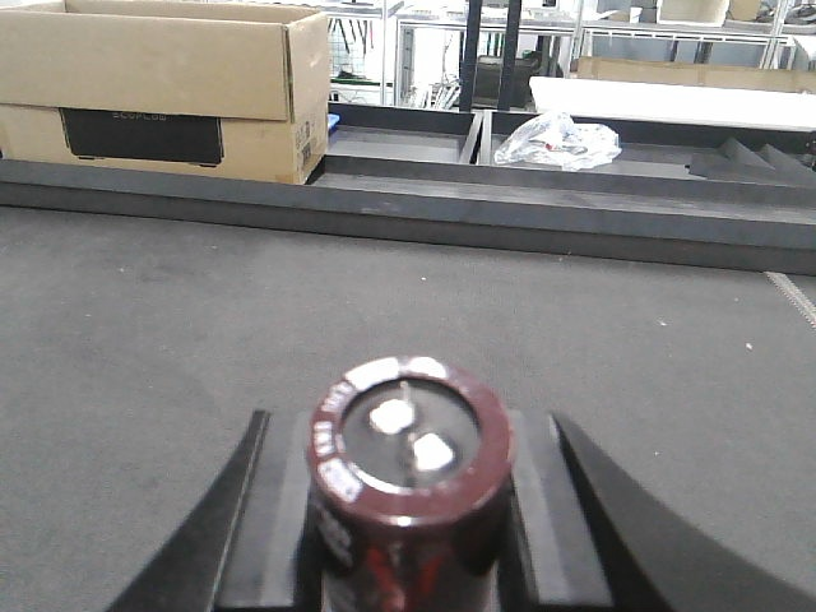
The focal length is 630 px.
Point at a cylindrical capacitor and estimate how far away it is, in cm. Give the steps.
Position in the image: (409, 453)
Edges: (313, 484), (509, 484)
Size in pixels = 509 - 313 = 196 px
Real size ≈ 2.7 cm
Distance from the camera = focal length · real size / size in pixels = 630 · 2.7 / 196 = 8.7 cm
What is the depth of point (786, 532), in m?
0.502
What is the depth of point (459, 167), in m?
1.158
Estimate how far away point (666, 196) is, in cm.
111.7
